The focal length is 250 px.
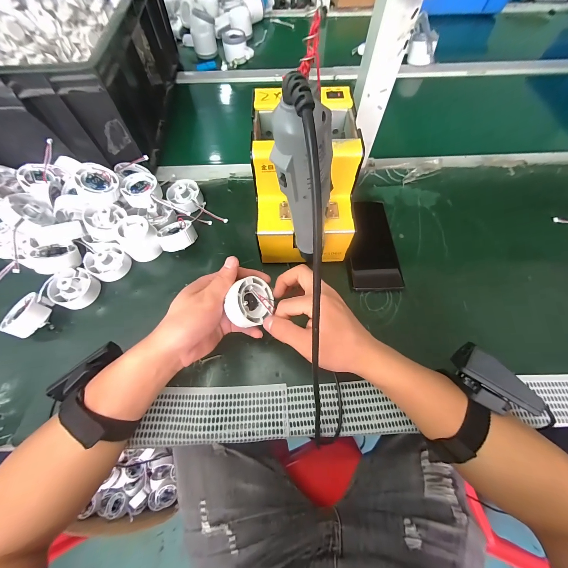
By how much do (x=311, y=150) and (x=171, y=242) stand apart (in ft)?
0.993

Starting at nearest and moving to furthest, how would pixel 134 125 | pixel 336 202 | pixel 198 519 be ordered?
pixel 336 202, pixel 198 519, pixel 134 125

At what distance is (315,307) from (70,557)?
50.55 inches

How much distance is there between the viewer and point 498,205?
422mm

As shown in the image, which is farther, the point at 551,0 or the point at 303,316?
the point at 551,0

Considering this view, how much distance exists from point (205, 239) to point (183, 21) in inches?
28.80

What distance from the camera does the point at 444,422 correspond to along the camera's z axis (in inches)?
9.06

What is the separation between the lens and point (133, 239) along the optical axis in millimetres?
359

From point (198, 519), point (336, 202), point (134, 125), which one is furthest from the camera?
point (134, 125)

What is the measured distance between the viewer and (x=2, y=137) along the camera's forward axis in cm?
39.0

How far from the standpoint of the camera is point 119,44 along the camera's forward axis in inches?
14.75

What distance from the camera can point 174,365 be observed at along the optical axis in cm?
26.3

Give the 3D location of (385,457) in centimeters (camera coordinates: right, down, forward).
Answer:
(19.3, 32.9, 47.7)

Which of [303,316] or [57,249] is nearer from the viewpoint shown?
[303,316]

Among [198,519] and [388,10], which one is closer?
[388,10]

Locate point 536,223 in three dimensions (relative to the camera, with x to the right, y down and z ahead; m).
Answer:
(0.421, -0.101, 0.417)

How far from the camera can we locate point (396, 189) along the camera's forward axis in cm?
44.2

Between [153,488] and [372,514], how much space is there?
2.037ft

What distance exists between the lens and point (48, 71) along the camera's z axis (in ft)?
1.018

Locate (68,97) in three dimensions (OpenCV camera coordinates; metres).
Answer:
(-0.294, -0.254, 0.342)

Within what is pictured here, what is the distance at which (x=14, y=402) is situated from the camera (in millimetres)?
310

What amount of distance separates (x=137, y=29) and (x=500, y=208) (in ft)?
2.315

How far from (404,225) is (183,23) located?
83.3cm
